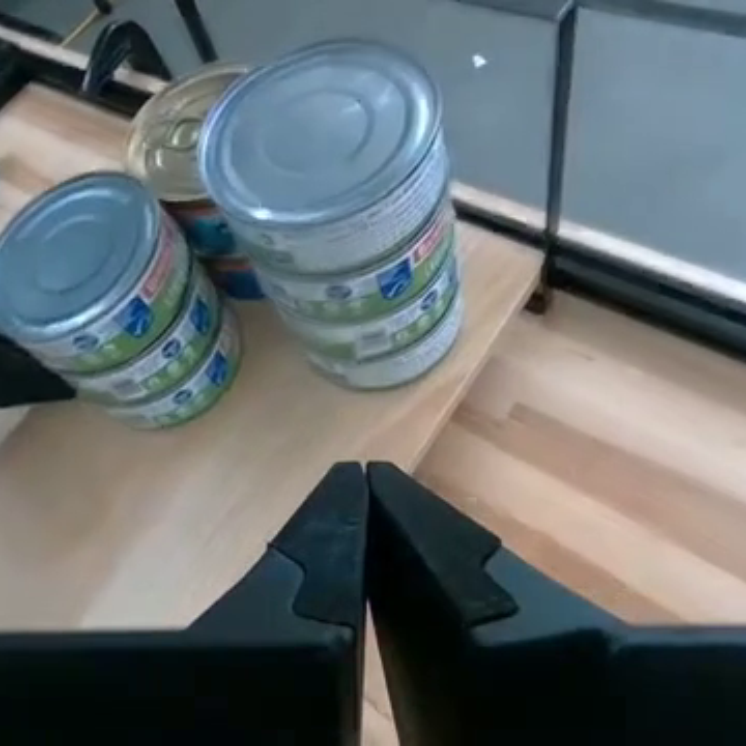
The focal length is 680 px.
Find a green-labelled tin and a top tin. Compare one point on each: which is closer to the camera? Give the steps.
Green-labelled tin: at (158, 371), depth ≈ 29.1 cm
Top tin: at (320, 133), depth ≈ 23.0 cm
Compare the depths: 23.0 < 29.1
Closer: top tin
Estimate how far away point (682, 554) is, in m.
0.296
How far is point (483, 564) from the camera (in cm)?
7.0
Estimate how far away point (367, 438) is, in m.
0.310
